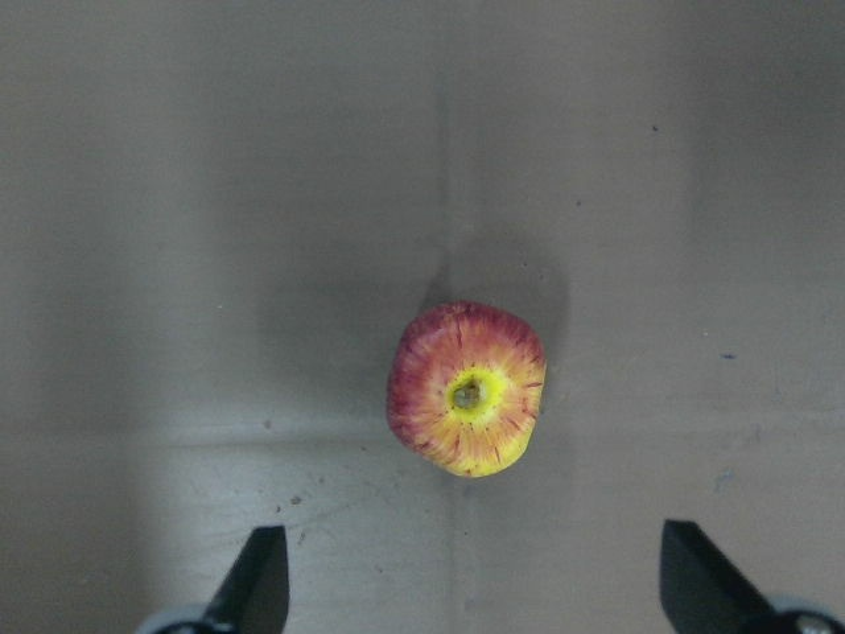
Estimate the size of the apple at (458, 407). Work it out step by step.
Physical span ≈ 6.5 cm
Edge pixels: (439, 466), (492, 307)
Span in pixels = √((492 - 439)² + (466 - 307)²) = 168 px
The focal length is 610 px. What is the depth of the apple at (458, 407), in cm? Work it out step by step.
Distance from the camera = focal length · physical span / span in pixels = 610 · 6.5 / 168 = 23.6 cm
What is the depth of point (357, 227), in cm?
28.7
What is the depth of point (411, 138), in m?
0.283
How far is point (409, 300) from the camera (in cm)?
29.1
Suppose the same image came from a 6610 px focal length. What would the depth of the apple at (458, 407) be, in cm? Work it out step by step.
Distance from the camera = focal length · physical span / span in pixels = 6610 · 6.5 / 168 = 255.7 cm
